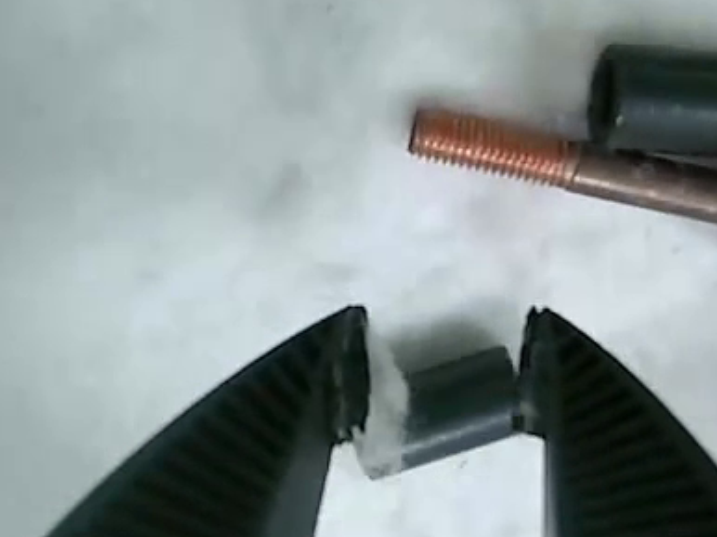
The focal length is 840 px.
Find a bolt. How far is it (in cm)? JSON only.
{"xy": [606, 173], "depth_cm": 14.1}
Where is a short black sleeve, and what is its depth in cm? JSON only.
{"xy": [448, 407], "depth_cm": 15.6}
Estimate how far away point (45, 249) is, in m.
0.151
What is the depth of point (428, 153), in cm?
14.2
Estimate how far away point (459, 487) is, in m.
0.170
